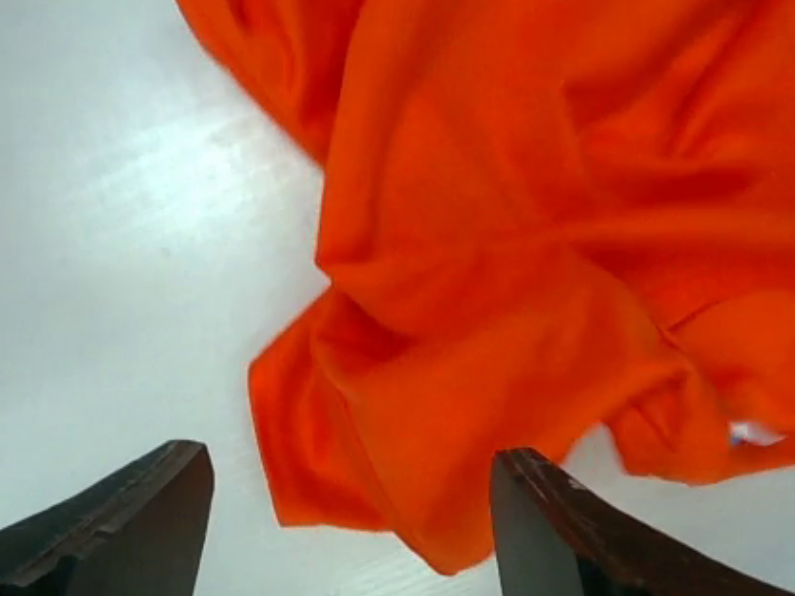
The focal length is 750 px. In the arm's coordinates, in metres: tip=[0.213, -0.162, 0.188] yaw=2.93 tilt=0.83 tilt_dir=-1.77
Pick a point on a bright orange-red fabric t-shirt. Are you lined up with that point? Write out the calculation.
Bright orange-red fabric t-shirt: pixel (655, 157)
Going straight down, the gripper lands at: (367, 396)
Offset right in the image: about 0.117 m
Offset up in the image: about 0.098 m
Image right, in the arm's axes = (cos(yaw), sin(yaw)) = (cos(2.93), sin(2.93)) = (-0.978, 0.210)
Image up, in the arm's axes = (-sin(yaw), cos(yaw)) = (-0.210, -0.978)
Move = offset right * image right + offset up * image up = 0.117 * (-0.978, 0.210) + 0.098 * (-0.210, -0.978) = (-0.135, -0.071) m
Target = tip + move = (0.213, -0.162) + (-0.135, -0.071) = (0.078, -0.233) m
Distance to move = sqrt((-0.135)^2 + (-0.071)^2) = 0.153 m
Lined up (within 0.02 m)? 0.153 >= 0.02, so no
